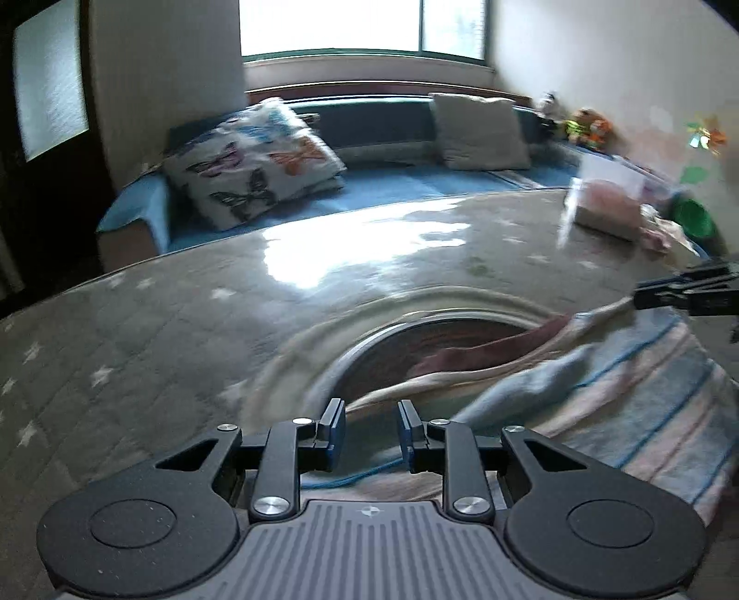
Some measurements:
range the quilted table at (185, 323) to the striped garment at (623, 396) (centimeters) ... 37.0
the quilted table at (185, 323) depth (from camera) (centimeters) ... 27.0
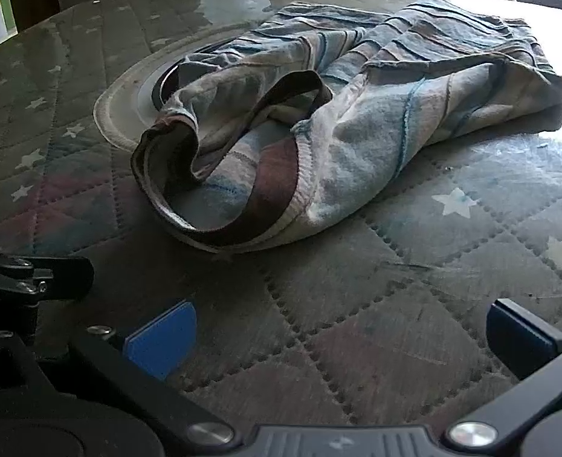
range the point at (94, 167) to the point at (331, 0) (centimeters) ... 40.0
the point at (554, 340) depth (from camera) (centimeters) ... 8.1
